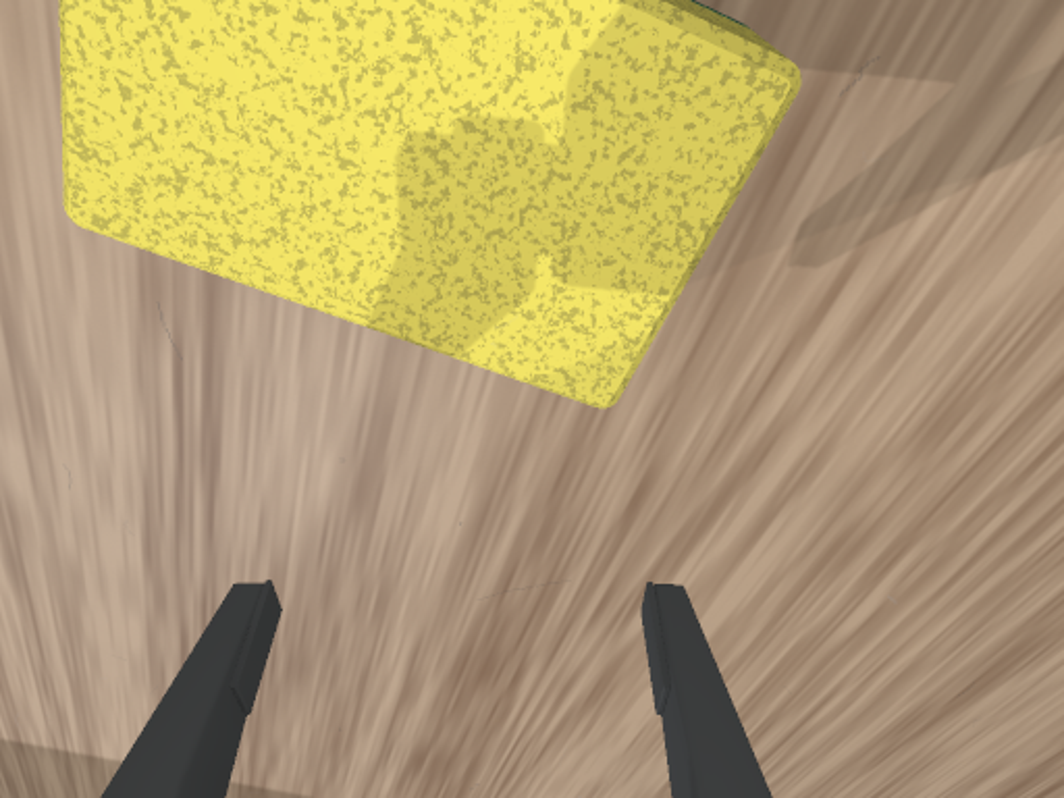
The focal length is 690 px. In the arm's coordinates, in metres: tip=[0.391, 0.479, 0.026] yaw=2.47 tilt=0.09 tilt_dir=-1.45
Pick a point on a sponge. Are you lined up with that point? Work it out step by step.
Sponge: at (429, 161)
Where the gripper would land: (493, 400)
Gap right in the image ≈ -0.006 m
Gap up in the image ≈ 0.073 m
Image right, in the arm's axes = (cos(yaw), sin(yaw)) = (cos(2.47), sin(2.47)) = (-0.783, 0.622)
Image up, in the arm's axes = (-sin(yaw), cos(yaw)) = (-0.622, -0.783)
Move = gap right × image right + gap up × image up = -0.006 × (-0.783, 0.622) + 0.073 × (-0.622, -0.783) = (-0.041, -0.061) m
New position = tip + move = (0.391, 0.479) + (-0.041, -0.061) = (0.350, 0.418) m
Length of the move = √((-0.041)² + (-0.061)²) = 0.073 m
Lined up (within 0.02 m)? 0.073 ≥ 0.02, so no
